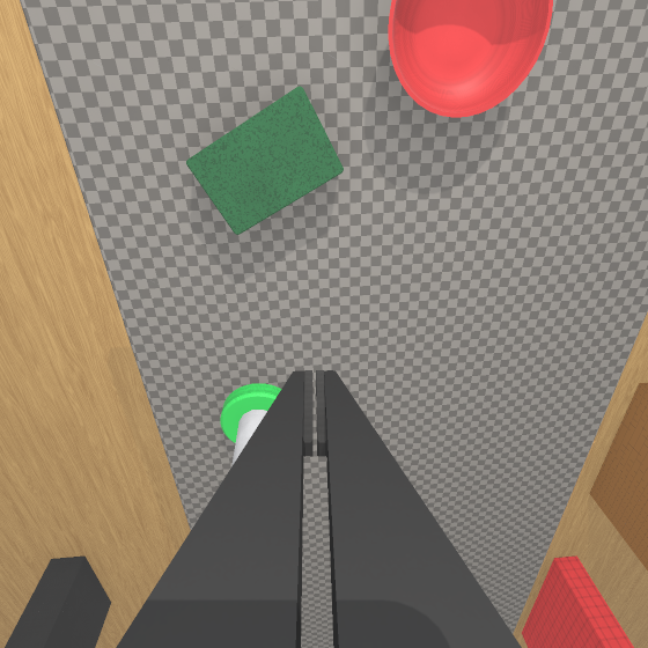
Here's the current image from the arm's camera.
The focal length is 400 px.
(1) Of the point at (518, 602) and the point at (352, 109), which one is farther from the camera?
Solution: The point at (518, 602)
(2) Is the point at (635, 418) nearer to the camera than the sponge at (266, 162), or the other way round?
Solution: The sponge at (266, 162)
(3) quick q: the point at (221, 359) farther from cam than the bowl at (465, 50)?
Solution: Yes
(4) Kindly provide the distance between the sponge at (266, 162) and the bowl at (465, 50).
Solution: 18.0cm
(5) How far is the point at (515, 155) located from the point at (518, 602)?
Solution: 82.1cm
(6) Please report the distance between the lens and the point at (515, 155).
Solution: 35.9cm
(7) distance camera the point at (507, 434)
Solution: 53.4cm
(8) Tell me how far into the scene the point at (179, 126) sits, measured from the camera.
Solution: 32.9cm
